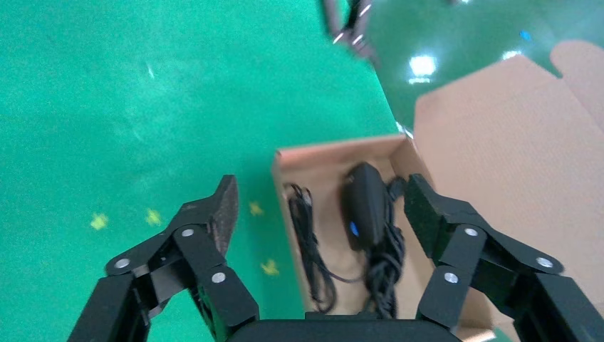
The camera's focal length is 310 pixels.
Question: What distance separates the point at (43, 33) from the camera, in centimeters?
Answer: 37 cm

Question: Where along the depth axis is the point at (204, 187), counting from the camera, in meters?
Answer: 0.35 m

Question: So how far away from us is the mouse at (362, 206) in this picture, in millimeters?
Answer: 350 mm

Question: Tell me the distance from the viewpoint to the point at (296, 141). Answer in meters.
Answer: 0.41 m

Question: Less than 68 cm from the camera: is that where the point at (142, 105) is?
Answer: yes

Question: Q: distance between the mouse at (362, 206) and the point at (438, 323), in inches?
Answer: 11 in

